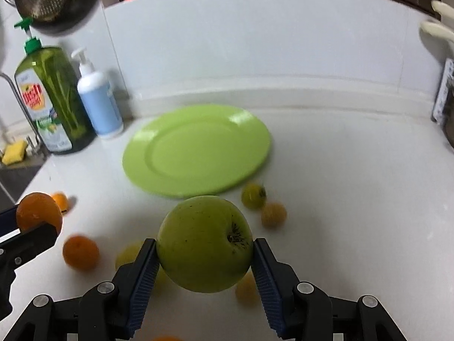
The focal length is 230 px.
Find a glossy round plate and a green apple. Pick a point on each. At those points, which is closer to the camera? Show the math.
Glossy round plate: pixel (196, 150), depth ≈ 34.6 cm
Green apple: pixel (204, 244), depth ≈ 9.6 cm
Depths: 9.6 < 34.6
Answer: green apple
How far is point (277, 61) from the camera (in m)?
0.37
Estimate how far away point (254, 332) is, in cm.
16.3
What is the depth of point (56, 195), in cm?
28.5
